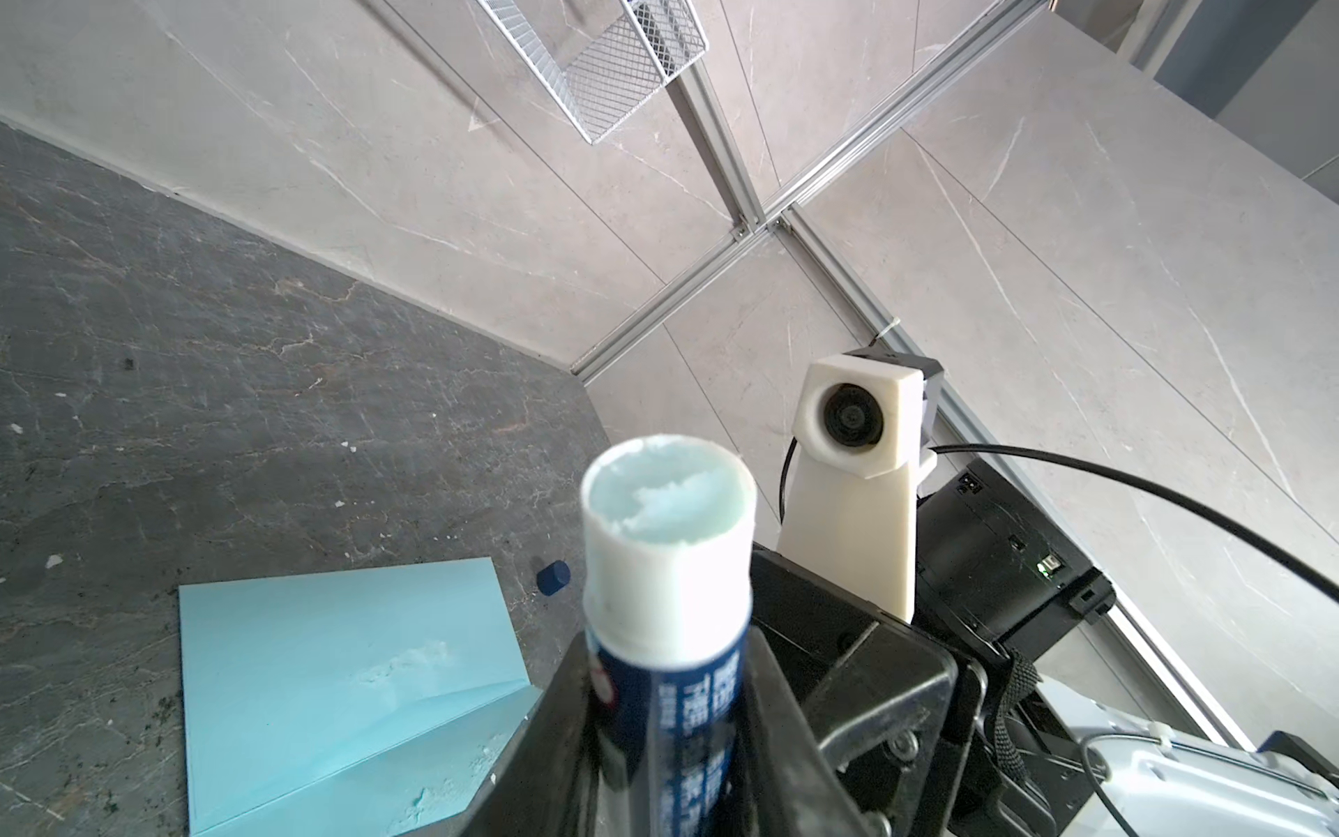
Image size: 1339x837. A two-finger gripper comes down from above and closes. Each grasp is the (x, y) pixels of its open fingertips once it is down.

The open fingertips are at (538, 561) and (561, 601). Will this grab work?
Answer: Yes

